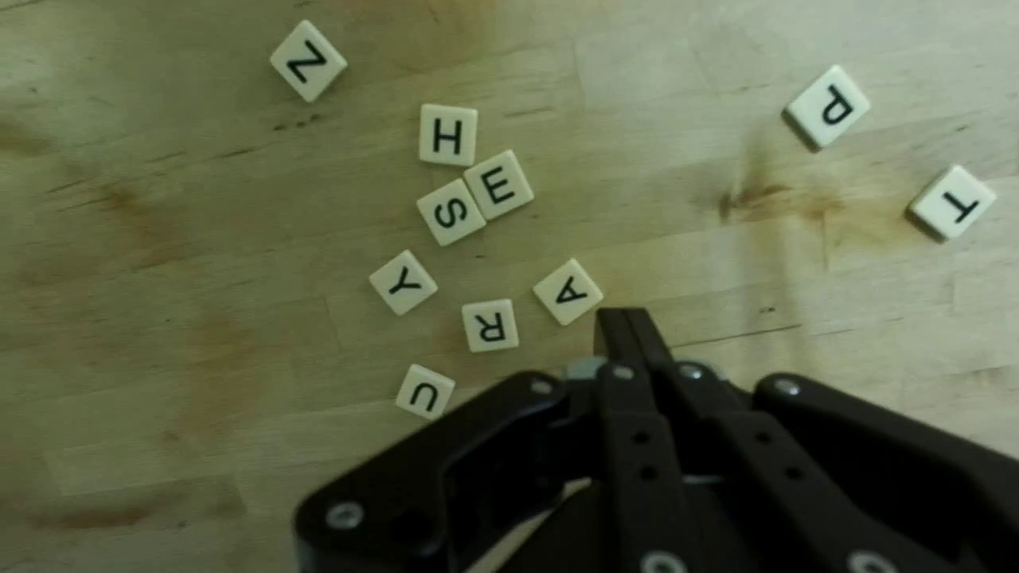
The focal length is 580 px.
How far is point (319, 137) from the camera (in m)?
0.202
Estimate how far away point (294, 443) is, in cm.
24.2
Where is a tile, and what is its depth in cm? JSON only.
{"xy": [309, 62], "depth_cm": 19.2}
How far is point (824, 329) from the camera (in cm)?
21.2
